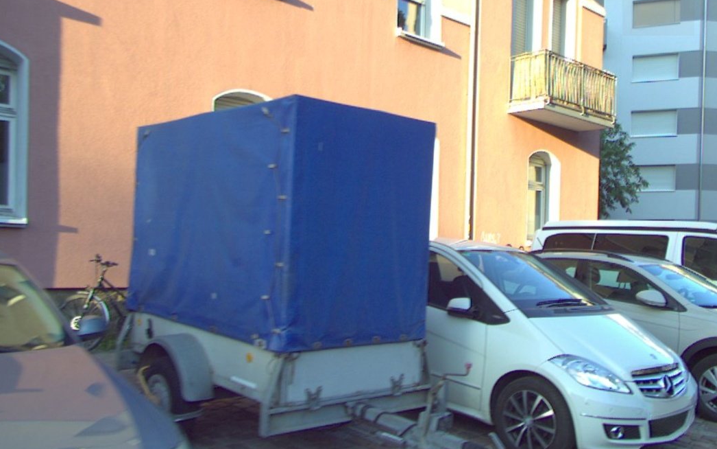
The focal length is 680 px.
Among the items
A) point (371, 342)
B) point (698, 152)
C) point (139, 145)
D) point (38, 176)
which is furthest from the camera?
point (698, 152)

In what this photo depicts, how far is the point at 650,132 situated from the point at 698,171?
3035 millimetres

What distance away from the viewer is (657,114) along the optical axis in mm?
37279

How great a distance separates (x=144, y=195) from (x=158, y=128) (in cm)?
55

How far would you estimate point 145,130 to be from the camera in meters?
5.66

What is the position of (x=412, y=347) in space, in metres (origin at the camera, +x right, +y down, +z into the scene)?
(0.38, 0.85, 4.88)

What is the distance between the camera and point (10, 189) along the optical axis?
26.5ft

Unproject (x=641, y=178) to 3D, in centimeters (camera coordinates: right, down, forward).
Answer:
(1496, -228, 3737)

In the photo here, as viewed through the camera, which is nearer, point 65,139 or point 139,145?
point 139,145

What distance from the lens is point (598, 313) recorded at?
17.9 ft

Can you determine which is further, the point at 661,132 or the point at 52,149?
the point at 661,132

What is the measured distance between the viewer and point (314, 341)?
4268mm

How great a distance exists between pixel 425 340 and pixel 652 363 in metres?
1.70

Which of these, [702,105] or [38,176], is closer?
[38,176]

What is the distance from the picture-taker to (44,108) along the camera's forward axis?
7977 mm

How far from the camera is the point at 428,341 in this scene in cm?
502

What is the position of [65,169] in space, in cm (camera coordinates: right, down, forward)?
(-359, -65, 816)

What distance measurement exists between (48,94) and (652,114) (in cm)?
3525

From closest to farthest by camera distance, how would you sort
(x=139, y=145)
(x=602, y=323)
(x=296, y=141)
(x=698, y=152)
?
(x=296, y=141)
(x=602, y=323)
(x=139, y=145)
(x=698, y=152)

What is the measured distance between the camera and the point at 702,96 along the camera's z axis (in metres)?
36.3

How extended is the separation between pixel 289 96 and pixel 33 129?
5083 millimetres

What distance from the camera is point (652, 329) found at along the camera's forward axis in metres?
5.72

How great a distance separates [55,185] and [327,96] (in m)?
5.19
